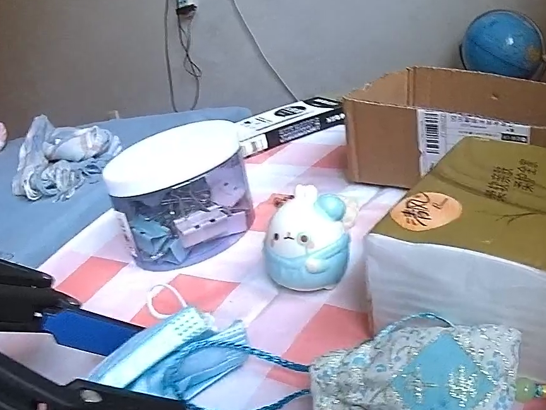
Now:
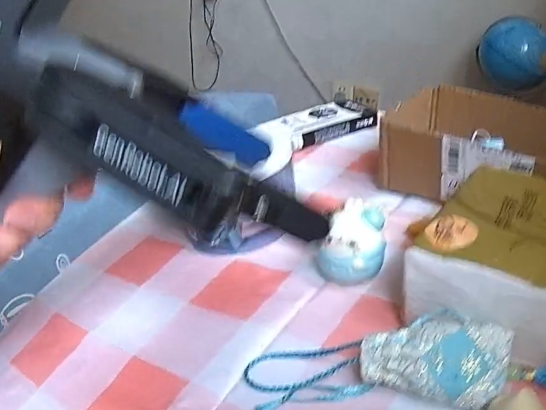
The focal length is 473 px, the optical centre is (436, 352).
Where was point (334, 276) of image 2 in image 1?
[286, 282]
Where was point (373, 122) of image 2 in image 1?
[346, 117]
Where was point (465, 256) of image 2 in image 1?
[446, 238]
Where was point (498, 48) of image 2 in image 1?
[482, 44]
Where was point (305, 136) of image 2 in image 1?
[268, 135]
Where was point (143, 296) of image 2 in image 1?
hidden
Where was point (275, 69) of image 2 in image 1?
[255, 86]
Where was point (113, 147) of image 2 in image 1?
moved
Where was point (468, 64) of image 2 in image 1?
[452, 65]
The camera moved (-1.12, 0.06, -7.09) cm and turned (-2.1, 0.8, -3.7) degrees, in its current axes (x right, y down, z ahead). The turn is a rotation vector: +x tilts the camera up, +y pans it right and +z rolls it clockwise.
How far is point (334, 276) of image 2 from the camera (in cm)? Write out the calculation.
Same point in image 1: (286, 282)
Lens distortion: too large to triangulate
Estimated depth: about 30.2 cm
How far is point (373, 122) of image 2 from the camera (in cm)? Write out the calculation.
Same point in image 1: (346, 117)
Lens distortion: too large to triangulate
Estimated depth: about 52.7 cm
